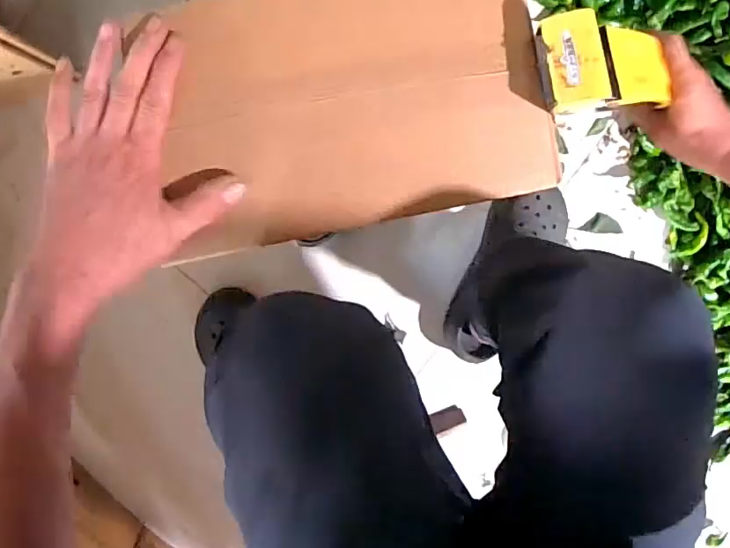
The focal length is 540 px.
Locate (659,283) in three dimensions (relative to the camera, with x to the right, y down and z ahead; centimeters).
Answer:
(15.6, 0.8, 25.9)

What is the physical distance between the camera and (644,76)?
34.7 centimetres

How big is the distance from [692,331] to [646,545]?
0.17 metres

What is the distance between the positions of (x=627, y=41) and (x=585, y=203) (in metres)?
0.42

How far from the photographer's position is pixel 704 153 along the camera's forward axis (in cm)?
37.2

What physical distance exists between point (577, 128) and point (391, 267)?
0.33 meters

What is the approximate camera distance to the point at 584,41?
29.9cm

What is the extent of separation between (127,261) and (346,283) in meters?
0.44

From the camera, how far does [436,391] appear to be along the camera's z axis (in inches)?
30.26

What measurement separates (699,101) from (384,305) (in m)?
0.48

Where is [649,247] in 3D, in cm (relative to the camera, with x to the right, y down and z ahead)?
(42.9, -3.4, 74.0)

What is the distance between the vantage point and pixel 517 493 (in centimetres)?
31.6

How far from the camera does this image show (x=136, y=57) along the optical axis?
1.014 ft

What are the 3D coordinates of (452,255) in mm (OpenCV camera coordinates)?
(119, -25, 736)

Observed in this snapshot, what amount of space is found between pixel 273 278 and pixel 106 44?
0.44 metres

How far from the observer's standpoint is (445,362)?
0.77 meters

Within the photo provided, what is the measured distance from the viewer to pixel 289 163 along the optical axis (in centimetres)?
33.7

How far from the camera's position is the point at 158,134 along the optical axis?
12.47 inches
